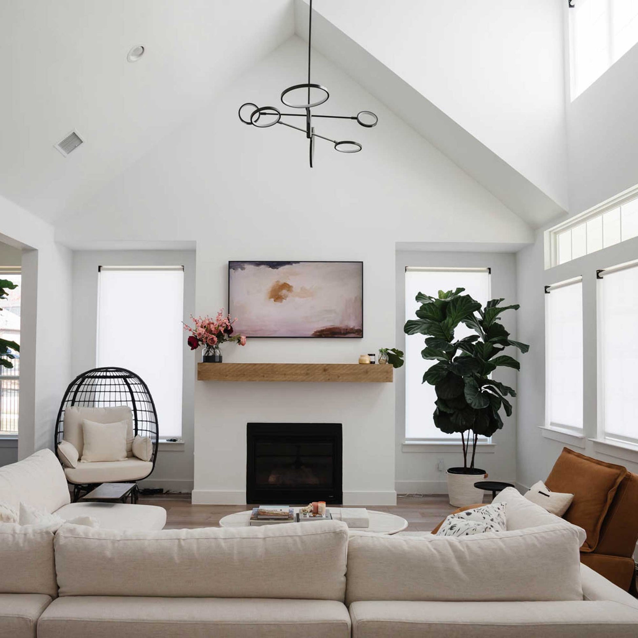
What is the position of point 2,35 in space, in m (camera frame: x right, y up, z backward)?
(-1.78, 1.59, -3.39)

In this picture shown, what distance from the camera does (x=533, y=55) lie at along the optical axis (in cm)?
523

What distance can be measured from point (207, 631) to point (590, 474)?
2.44 meters

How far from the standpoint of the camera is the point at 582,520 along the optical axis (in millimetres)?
3236

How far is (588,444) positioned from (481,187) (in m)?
2.61

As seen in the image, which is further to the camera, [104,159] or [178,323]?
[178,323]

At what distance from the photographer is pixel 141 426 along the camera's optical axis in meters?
6.21

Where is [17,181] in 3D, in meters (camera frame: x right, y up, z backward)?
(-2.35, 1.07, -4.71)

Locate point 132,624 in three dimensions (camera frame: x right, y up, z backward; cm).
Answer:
(-54, -88, -175)

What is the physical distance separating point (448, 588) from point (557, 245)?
432 centimetres

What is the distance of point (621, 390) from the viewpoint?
13.7ft

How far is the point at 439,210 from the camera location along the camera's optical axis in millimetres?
5828

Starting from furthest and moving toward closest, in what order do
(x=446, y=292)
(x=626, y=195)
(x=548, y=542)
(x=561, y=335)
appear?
1. (x=446, y=292)
2. (x=561, y=335)
3. (x=626, y=195)
4. (x=548, y=542)

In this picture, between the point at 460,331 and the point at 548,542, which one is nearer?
the point at 548,542

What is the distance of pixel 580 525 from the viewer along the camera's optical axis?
3.24m

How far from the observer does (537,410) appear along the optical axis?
5.71 metres

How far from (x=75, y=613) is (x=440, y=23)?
513cm

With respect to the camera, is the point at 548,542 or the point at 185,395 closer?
the point at 548,542

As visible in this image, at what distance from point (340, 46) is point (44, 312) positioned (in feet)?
12.0

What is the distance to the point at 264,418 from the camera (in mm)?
5758

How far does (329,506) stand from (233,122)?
150 inches

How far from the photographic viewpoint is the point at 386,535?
2.04 meters

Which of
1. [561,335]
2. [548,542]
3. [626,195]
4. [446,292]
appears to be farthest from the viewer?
[446,292]
